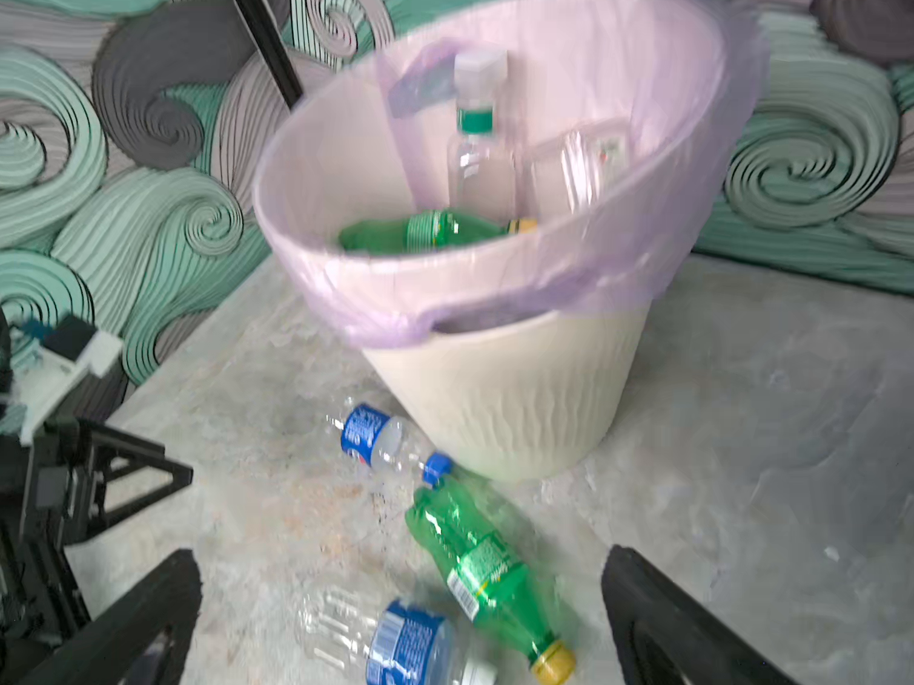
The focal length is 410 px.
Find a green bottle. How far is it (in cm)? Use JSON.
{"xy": [485, 573], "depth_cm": 30.8}
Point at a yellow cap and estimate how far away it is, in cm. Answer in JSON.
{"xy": [553, 666], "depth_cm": 27.8}
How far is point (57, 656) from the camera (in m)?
0.06
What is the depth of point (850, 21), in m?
0.31
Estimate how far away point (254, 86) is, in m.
0.71
